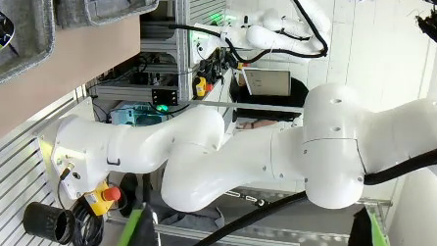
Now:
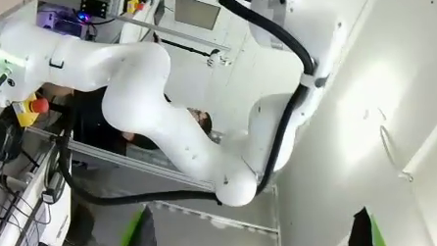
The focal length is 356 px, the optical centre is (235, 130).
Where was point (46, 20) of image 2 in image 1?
[127, 117]
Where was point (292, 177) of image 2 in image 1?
[402, 226]
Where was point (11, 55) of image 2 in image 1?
[70, 150]
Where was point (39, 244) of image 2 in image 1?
out of view
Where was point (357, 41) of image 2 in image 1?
[434, 70]
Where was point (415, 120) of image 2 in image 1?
out of view
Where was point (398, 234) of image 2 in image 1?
out of view
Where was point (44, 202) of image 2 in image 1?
out of view
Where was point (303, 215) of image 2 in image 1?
out of view
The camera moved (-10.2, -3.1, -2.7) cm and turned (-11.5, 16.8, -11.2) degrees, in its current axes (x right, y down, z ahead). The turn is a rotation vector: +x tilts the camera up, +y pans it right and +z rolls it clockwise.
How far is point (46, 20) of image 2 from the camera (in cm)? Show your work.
Same point in image 1: (127, 117)
Lens distortion: too large to triangulate
Depth ≈ 218.8 cm
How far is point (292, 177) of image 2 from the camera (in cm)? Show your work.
Same point in image 1: (402, 226)
Lens distortion: too large to triangulate
Depth ≈ 375.7 cm
